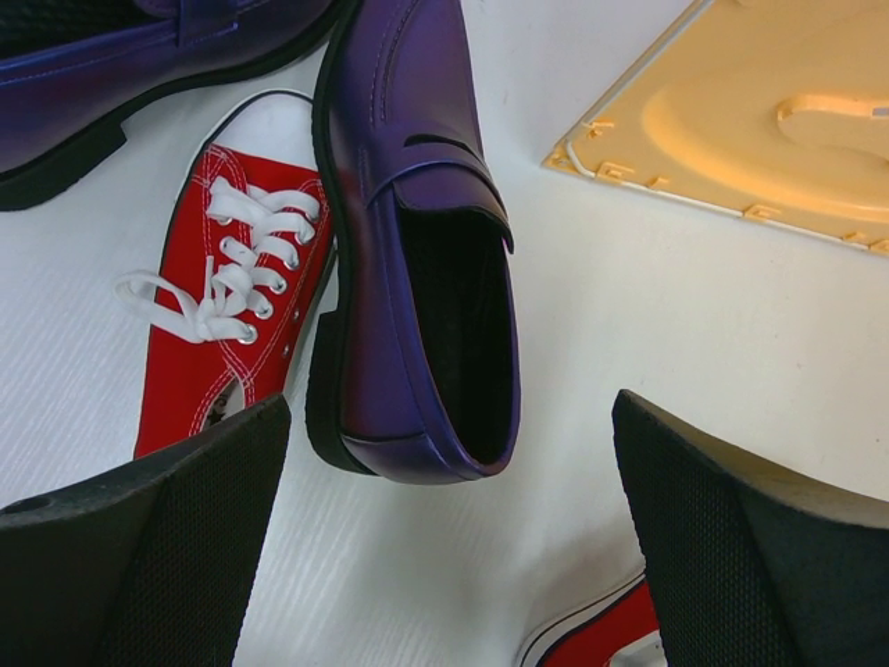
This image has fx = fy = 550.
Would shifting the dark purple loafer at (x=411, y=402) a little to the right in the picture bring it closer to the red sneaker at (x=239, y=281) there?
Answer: No
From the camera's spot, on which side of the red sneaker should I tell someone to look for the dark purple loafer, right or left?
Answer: Right
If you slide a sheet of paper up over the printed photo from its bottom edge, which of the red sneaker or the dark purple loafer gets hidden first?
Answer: The dark purple loafer
